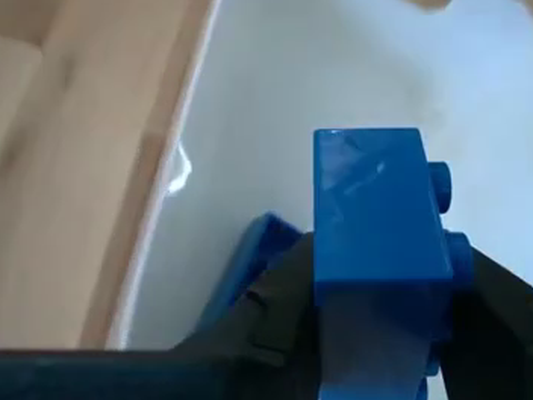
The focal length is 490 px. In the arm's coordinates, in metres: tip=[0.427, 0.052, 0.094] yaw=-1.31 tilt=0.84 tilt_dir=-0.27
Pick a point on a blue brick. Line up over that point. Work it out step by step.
Blue brick: at (368, 250)
Spot straight below the gripper: (231, 300)
Offset right in the picture ≈ -0.020 m (measured parallel to the ground, though from here the point appears right of the landing spot)
Offset up in the picture ≈ -0.004 m
Picture right, in the arm's axes = (cos(yaw), sin(yaw)) = (cos(-1.31), sin(-1.31)) = (0.258, -0.966)
Picture up, in the arm's axes = (-sin(yaw), cos(yaw)) = (0.966, 0.258)
Move = offset right × picture right + offset up × picture up = -0.020 × (0.258, -0.966) + (-0.004) × (0.966, 0.258) = (-0.009, 0.018) m
New position = tip + move = (0.427, 0.052) + (-0.009, 0.018) = (0.418, 0.070) m
Length of the move = √((-0.009)² + 0.018²) = 0.02012 m
Lined up before moving (within 0.02 m)? 0.02012 ≥ 0.02, so no
